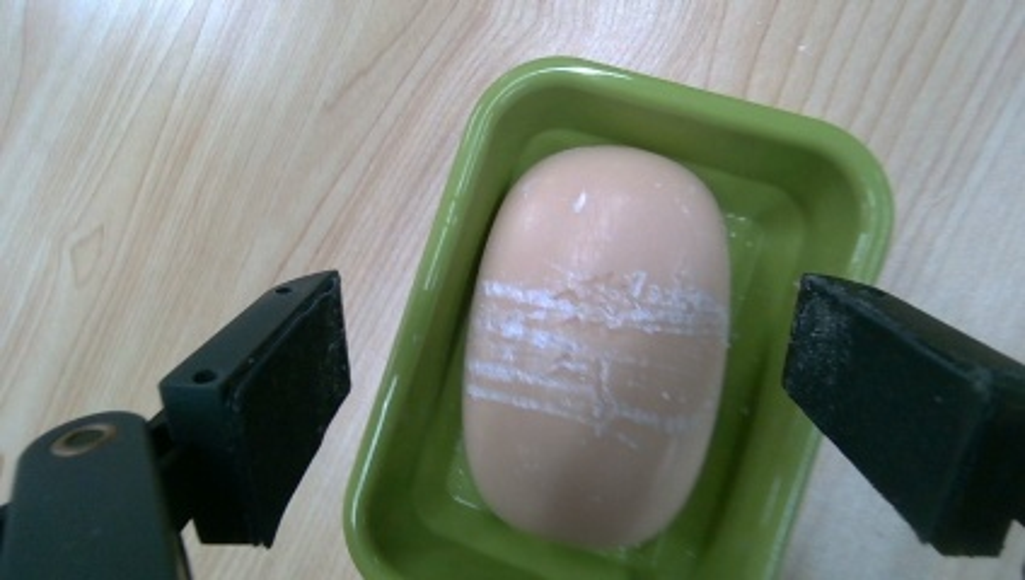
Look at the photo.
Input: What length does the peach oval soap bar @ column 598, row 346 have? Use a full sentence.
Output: Physically, the peach oval soap bar @ column 598, row 346 is about 4 inches in length.
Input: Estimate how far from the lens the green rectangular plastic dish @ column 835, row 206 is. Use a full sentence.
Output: From where the picture was taken, the green rectangular plastic dish @ column 835, row 206 is about 5 inches away.
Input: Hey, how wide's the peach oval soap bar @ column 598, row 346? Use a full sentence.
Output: The real width of the peach oval soap bar @ column 598, row 346 is roughly 2 inches.
